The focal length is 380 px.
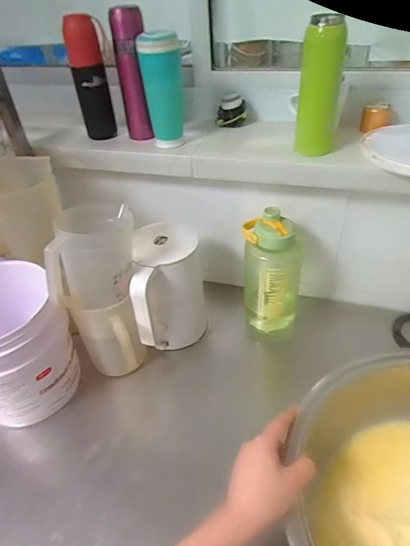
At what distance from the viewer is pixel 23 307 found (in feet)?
2.45

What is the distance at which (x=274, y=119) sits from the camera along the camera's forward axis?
86.2cm

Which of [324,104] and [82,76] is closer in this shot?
[324,104]

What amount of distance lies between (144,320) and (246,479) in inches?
13.46

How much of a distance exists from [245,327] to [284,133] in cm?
42.7

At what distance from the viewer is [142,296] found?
653 millimetres

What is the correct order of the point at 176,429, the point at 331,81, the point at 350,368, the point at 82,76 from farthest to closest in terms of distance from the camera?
1. the point at 82,76
2. the point at 176,429
3. the point at 331,81
4. the point at 350,368

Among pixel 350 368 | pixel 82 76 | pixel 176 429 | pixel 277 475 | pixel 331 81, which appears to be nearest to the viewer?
pixel 277 475

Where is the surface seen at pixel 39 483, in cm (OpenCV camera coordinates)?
(-27.0, 34.4, 62.2)

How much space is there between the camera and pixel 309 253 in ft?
2.68

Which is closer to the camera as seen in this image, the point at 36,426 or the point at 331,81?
the point at 331,81

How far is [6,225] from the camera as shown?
701 millimetres

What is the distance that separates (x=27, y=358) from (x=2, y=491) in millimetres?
220

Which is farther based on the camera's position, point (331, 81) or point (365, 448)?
point (331, 81)

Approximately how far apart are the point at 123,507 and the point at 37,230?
0.52 meters

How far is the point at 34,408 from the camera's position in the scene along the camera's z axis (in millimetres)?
678

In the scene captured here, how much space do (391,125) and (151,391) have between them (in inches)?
27.31

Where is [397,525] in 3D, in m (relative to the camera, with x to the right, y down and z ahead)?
(0.245, 0.322, 0.485)

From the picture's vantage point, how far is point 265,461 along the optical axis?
16.30 inches

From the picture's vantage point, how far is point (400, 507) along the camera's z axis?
0.50 m

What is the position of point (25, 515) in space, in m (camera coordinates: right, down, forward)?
(-0.276, 0.373, 0.586)

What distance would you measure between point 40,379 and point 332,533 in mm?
492

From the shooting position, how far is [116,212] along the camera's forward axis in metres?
0.68
